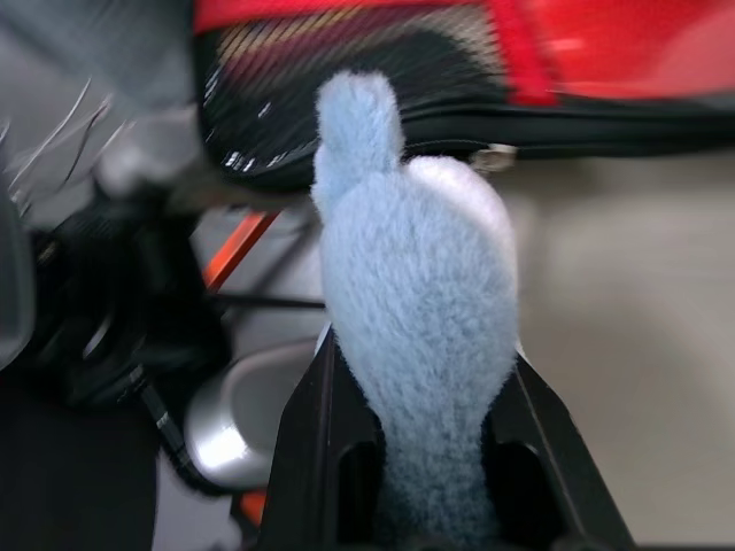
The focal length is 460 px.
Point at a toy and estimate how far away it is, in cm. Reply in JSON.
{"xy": [412, 297], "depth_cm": 6.2}
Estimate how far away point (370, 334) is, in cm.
6.3
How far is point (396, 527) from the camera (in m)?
0.063
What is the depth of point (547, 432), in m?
0.061
